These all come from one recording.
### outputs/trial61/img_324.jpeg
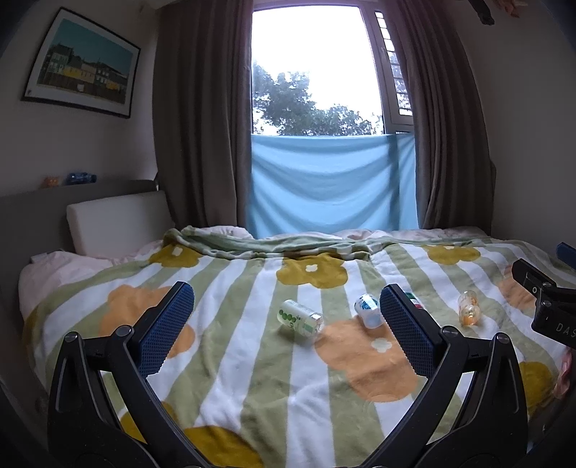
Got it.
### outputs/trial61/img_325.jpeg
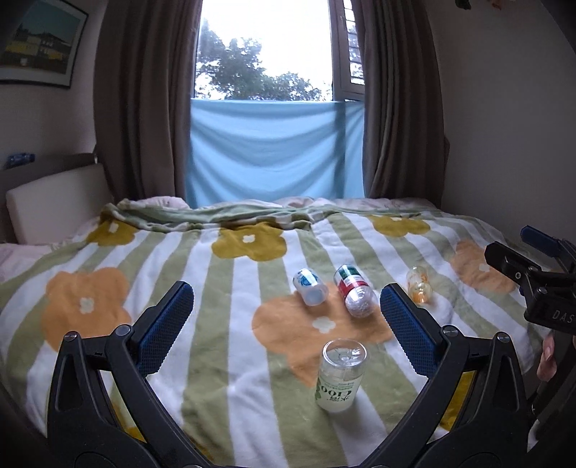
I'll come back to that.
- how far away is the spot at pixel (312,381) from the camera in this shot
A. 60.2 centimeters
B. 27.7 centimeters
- B. 27.7 centimeters
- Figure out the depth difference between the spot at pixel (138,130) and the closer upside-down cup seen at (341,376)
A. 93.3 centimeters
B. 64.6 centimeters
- B. 64.6 centimeters
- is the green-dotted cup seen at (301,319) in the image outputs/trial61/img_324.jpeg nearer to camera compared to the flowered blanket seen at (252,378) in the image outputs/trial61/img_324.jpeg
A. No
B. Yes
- A. No
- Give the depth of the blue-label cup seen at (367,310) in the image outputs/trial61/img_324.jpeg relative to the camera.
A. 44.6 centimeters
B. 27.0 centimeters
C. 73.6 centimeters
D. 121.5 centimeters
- A. 44.6 centimeters
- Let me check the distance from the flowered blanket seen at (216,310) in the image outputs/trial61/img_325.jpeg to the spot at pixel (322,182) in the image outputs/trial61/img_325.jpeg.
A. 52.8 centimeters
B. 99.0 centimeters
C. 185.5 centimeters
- B. 99.0 centimeters
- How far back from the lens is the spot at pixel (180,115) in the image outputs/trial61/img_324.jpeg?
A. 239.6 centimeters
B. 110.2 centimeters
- B. 110.2 centimeters
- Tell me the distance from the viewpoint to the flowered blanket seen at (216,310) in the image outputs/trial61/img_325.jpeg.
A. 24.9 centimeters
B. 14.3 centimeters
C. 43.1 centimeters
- C. 43.1 centimeters
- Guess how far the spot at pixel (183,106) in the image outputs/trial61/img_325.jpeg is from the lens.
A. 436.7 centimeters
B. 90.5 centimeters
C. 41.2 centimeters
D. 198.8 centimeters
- B. 90.5 centimeters
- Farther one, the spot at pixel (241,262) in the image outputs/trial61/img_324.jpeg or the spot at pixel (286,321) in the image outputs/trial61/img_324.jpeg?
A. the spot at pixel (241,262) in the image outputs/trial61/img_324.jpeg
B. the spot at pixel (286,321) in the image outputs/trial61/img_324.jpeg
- A. the spot at pixel (241,262) in the image outputs/trial61/img_324.jpeg
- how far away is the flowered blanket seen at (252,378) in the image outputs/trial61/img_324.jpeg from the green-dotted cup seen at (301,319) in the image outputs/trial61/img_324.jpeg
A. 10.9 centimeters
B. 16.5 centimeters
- B. 16.5 centimeters
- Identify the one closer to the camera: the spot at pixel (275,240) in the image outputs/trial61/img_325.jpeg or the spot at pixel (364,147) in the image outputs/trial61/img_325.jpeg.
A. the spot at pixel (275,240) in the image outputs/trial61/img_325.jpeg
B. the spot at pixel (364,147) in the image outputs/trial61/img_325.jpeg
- A. the spot at pixel (275,240) in the image outputs/trial61/img_325.jpeg
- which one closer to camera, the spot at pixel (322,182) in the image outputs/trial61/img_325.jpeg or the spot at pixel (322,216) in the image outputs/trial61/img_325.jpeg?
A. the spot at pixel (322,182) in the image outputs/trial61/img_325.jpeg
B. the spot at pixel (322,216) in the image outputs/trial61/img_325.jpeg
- B. the spot at pixel (322,216) in the image outputs/trial61/img_325.jpeg
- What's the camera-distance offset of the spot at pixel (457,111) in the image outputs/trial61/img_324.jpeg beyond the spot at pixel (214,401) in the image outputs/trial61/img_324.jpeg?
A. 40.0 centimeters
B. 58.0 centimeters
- B. 58.0 centimeters
